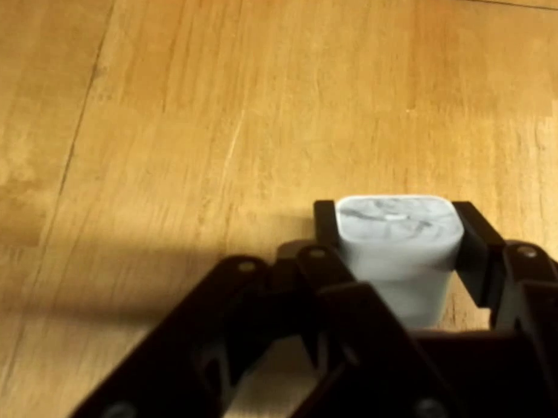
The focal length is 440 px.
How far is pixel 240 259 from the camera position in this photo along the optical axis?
11.8cm

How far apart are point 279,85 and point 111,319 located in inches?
5.01

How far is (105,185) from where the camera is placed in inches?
7.76

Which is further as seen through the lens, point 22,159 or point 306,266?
point 22,159

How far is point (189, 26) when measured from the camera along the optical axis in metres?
0.229

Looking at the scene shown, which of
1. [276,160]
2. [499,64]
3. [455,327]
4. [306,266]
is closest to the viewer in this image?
[306,266]

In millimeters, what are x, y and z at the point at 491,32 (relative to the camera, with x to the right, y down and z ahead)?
(115, -96, 231)

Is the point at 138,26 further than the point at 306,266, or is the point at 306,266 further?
the point at 138,26

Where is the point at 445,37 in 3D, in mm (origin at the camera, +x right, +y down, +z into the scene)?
(89, -92, 229)

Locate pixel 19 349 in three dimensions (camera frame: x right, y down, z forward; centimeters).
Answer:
(-9.7, 5.3, 17.7)

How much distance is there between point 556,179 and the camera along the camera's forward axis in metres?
0.202

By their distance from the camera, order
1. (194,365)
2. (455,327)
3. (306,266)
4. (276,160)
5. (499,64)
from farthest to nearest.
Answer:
(499,64) → (276,160) → (455,327) → (306,266) → (194,365)

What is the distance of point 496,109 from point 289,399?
0.550 ft

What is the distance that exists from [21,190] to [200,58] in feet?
0.322

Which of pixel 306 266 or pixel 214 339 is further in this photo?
pixel 306 266

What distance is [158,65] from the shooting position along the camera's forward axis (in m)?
0.220

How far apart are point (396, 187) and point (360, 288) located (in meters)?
0.109

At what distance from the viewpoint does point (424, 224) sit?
145 mm

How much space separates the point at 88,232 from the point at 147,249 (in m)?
0.025

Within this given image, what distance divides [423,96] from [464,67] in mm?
31

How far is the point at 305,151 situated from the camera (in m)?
0.203

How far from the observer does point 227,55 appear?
222mm

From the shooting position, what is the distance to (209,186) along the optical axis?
19.7 cm
